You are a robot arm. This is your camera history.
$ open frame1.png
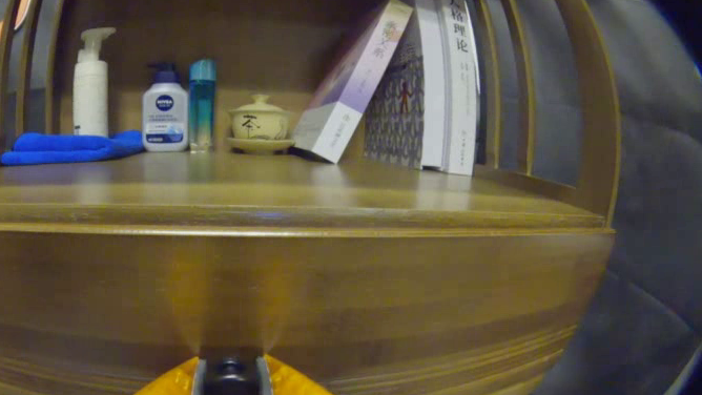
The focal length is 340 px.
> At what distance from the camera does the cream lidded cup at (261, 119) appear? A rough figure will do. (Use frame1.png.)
approx. 38 cm
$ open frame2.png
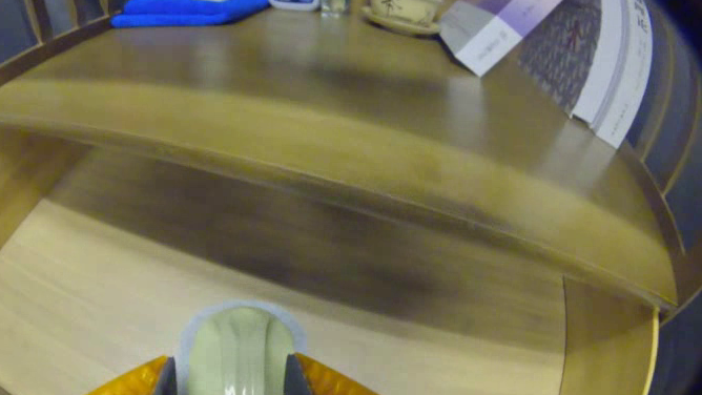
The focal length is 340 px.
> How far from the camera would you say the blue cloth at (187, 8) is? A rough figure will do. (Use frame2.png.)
approx. 25 cm
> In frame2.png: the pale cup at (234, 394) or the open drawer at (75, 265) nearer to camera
the pale cup
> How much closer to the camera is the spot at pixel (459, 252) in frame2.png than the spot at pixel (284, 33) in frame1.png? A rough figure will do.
17 cm
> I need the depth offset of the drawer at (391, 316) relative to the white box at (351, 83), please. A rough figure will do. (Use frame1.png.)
approx. -19 cm
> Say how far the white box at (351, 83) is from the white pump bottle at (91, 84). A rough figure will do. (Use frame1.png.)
approx. 30 cm
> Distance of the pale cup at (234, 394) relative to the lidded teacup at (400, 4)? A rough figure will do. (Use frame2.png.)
approx. 39 cm
